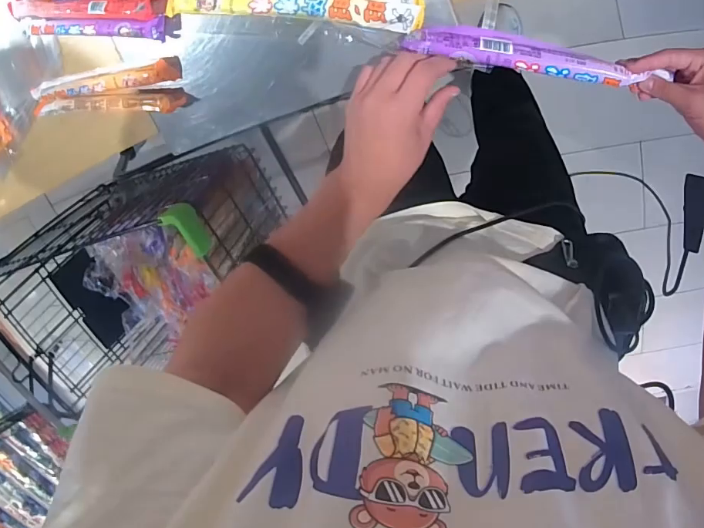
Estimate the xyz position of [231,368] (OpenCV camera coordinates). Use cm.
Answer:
(-8.6, 7.5, 32.7)

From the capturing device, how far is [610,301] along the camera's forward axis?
44.7 cm

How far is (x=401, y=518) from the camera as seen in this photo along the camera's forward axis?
0.20m

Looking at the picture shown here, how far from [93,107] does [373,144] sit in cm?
42.4

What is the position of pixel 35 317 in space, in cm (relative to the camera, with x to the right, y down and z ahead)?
(-83.8, 15.2, 104.6)

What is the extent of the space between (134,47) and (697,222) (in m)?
0.67

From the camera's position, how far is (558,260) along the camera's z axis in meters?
0.45

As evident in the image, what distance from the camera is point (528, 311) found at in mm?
353

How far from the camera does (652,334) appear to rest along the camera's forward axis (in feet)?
5.87

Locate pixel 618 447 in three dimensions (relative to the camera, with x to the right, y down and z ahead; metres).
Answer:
(0.142, 0.102, 0.214)

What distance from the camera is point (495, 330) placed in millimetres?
333

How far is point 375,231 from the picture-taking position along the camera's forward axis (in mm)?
539

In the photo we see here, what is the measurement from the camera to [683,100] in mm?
344

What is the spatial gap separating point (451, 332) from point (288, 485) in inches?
5.98

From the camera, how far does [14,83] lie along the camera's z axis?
577 millimetres

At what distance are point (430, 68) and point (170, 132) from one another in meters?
0.36
